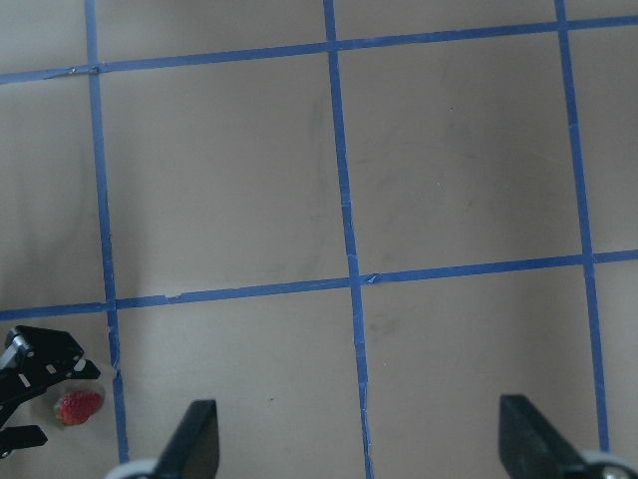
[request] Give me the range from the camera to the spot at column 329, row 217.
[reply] 46.1 centimeters or so.
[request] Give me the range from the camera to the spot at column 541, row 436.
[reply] 11.9 centimeters or so.
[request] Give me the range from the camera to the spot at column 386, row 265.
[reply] 46.1 centimeters or so.
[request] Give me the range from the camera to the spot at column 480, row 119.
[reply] 46.3 centimeters or so.
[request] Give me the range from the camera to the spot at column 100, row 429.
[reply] 45.6 centimeters or so.
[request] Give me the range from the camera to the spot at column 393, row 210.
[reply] 46.2 centimeters or so.
